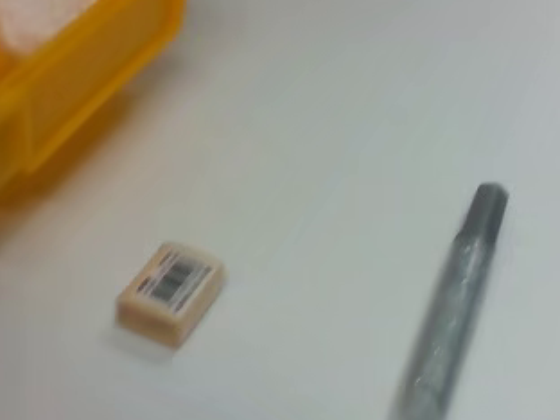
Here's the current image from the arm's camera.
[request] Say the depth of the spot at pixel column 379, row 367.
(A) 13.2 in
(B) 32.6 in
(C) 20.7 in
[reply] A
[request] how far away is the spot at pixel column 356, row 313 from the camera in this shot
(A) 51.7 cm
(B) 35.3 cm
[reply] B
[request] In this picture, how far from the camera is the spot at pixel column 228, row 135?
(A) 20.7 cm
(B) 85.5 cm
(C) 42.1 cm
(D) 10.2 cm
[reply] C
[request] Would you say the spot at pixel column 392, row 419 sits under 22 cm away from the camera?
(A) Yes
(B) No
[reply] B
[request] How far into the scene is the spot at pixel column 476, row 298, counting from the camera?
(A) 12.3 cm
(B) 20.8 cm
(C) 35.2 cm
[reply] C
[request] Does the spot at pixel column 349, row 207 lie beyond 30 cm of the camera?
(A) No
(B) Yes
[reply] B
